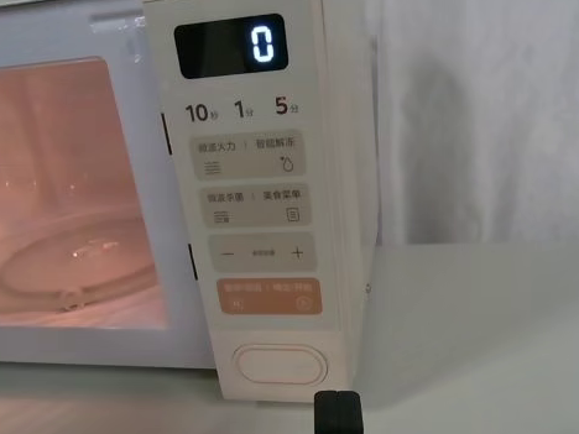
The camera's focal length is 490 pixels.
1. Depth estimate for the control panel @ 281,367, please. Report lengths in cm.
The depth is 28.7 centimeters.
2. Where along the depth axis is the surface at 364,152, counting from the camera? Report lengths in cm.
It's about 39.5 centimeters away.
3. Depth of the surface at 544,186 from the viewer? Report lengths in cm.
Roughly 55.0 centimeters from the viewpoint.
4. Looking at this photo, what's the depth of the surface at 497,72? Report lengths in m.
About 0.525 meters from the camera.
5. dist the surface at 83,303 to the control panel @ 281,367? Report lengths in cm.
It comes to 18.0 centimeters.
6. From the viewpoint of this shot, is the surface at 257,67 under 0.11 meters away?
Nope
